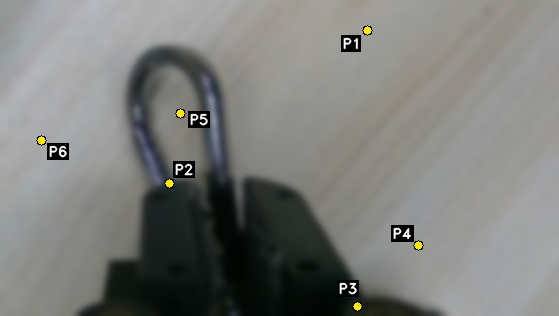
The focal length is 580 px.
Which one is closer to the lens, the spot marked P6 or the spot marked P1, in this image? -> The spot marked P6
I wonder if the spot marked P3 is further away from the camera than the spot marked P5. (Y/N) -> N
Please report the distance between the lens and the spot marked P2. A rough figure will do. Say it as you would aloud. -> Ten centimetres
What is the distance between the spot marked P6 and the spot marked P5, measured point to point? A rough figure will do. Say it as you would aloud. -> Three centimetres
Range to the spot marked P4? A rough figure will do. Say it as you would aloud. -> Thirteen centimetres
